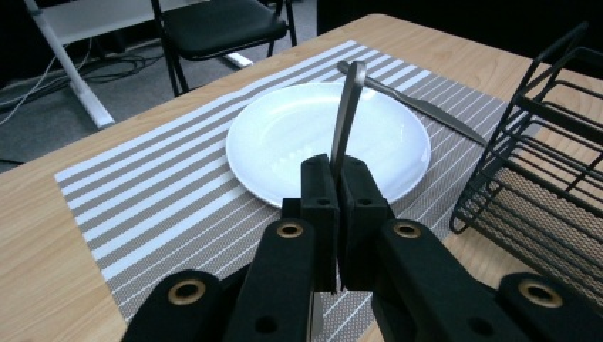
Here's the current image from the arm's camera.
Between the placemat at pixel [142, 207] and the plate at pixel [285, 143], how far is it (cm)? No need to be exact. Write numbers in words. fifteen centimetres
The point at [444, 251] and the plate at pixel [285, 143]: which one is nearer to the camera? the point at [444, 251]
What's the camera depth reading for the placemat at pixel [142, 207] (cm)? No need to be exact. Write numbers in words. twenty-eight centimetres
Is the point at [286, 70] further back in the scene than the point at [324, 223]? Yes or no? yes
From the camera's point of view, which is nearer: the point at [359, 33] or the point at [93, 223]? the point at [93, 223]
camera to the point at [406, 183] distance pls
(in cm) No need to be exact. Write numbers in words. twenty-seven centimetres
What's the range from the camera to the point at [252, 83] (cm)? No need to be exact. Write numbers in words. forty-two centimetres
